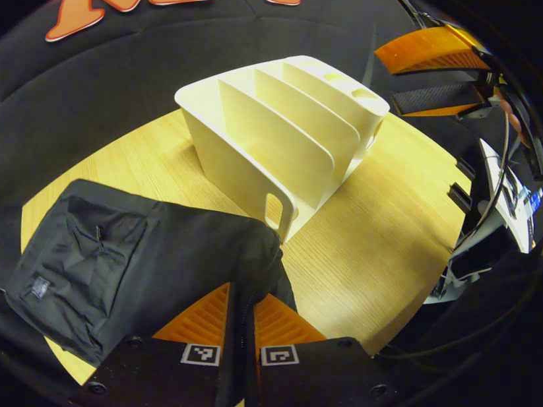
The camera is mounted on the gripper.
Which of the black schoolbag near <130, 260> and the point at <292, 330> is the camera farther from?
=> black schoolbag near <130, 260>
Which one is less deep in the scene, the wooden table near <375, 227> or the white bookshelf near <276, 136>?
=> white bookshelf
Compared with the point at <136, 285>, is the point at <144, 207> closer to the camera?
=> no
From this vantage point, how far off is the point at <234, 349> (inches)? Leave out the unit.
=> 2.7
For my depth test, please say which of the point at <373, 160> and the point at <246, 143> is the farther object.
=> point at <373, 160>
